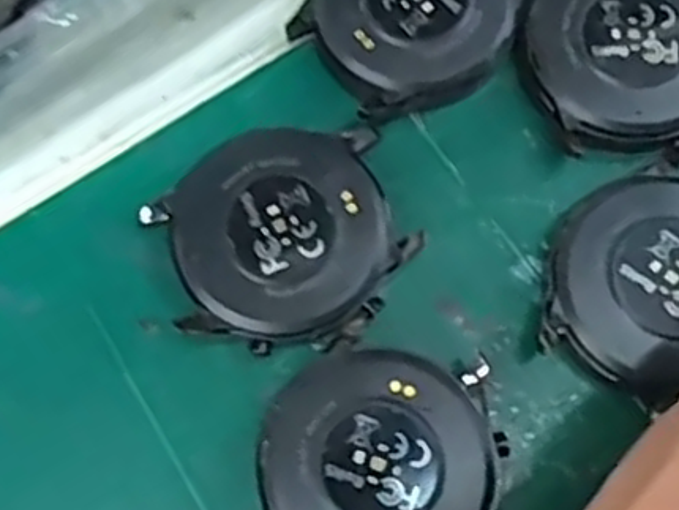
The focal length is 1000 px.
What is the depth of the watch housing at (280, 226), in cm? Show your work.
Endpoints: (169, 240), (424, 240)
True size ≈ 5.3 cm
Size in pixels = 424 − 169 = 255 px
Distance = focal length × true size ÷ size in pixels = 1000 × 5.3 ÷ 255 = 20.8 cm
